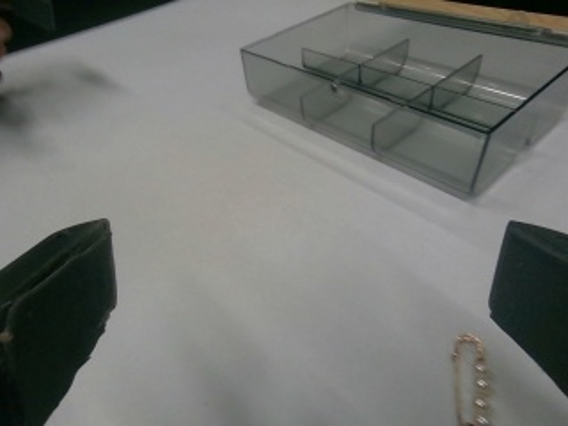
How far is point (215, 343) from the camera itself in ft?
0.533

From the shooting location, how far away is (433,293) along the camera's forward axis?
0.566 feet

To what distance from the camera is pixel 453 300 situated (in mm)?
170

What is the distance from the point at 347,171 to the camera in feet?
0.785

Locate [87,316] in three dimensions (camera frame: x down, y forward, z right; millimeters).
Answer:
(20, 73, -38)

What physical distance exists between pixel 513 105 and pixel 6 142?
1.264ft

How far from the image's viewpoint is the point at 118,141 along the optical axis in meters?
0.289

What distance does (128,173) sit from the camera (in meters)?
0.258

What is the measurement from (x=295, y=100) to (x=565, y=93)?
15.9 cm

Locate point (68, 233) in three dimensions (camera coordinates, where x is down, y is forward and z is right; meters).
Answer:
(0.004, 0.075, -0.044)

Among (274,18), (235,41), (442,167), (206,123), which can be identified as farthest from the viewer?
(274,18)

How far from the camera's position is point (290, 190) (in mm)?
231

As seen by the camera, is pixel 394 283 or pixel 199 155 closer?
pixel 394 283

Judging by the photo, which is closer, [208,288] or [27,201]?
[208,288]

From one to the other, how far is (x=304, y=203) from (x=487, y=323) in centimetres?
10.6

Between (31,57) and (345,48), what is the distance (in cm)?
37.4

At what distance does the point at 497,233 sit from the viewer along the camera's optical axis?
19.5 centimetres

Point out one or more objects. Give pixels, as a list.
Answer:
- small chain (473, 373)
